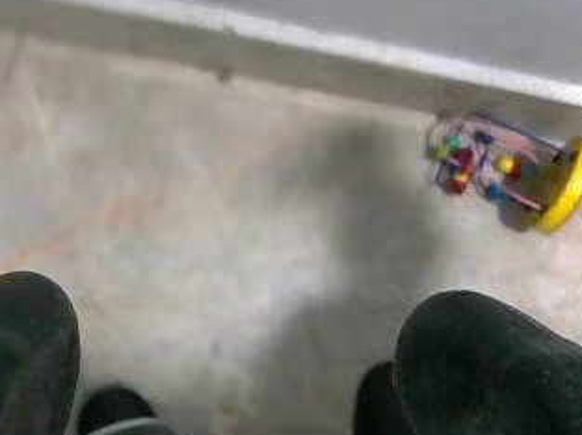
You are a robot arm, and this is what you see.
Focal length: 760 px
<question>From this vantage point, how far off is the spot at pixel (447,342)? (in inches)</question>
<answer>3.7in</answer>
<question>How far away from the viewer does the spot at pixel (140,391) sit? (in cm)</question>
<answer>61.4cm</answer>
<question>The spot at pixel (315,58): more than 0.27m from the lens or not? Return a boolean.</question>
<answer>true</answer>
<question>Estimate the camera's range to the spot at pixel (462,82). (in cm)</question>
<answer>63.3cm</answer>
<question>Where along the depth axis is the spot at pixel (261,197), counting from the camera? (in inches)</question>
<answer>25.8in</answer>
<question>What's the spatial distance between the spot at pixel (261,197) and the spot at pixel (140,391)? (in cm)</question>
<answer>19.2cm</answer>
